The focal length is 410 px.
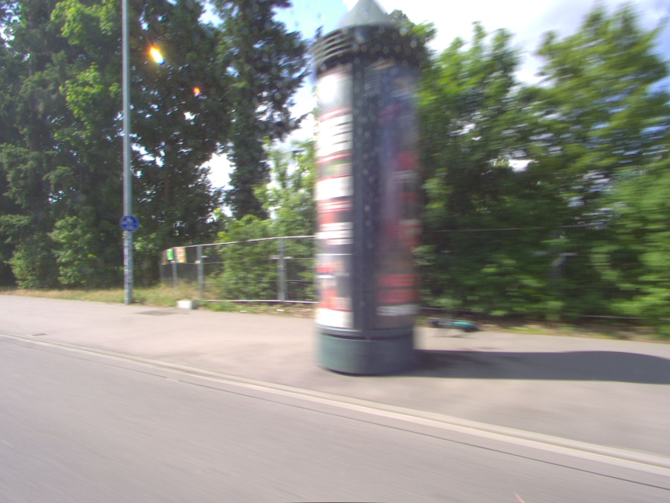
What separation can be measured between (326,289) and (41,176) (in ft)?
79.0

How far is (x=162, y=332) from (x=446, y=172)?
7.01m

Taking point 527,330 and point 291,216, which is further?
point 291,216

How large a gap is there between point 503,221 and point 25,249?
78.9 ft

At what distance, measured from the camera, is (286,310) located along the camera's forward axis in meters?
11.6

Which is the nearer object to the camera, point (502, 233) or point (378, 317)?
point (378, 317)

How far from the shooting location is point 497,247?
938 cm

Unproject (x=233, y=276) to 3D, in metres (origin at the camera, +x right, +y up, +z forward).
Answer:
(-3.33, -0.78, 13.46)

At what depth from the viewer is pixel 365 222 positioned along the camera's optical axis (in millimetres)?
5366

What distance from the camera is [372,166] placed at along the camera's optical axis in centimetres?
538

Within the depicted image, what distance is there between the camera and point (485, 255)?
363 inches

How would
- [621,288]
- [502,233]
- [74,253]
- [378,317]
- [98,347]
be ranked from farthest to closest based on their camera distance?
[74,253] > [502,233] > [621,288] > [98,347] > [378,317]

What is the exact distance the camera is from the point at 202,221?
21597 millimetres

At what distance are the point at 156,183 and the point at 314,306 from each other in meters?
14.2

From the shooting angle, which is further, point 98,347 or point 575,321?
point 575,321

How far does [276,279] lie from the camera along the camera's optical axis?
12.4 meters

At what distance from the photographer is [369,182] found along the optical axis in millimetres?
5379

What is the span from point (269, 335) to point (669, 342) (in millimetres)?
7295

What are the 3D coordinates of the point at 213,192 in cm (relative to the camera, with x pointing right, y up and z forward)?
(-638, 299, 2170)

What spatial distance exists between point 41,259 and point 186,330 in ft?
56.3

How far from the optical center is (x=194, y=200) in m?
20.5

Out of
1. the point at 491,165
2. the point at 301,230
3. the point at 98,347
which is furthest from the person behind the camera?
the point at 301,230

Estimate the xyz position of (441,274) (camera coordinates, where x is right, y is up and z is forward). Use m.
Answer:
(2.52, -0.53, 9.72)
